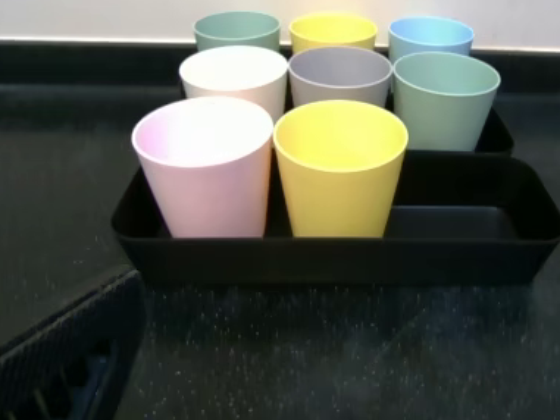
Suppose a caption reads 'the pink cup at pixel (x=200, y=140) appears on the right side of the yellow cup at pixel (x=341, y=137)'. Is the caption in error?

Yes.

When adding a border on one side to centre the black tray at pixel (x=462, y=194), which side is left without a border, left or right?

Left.

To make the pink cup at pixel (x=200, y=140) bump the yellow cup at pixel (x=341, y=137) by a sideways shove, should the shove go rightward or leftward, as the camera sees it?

Rightward.

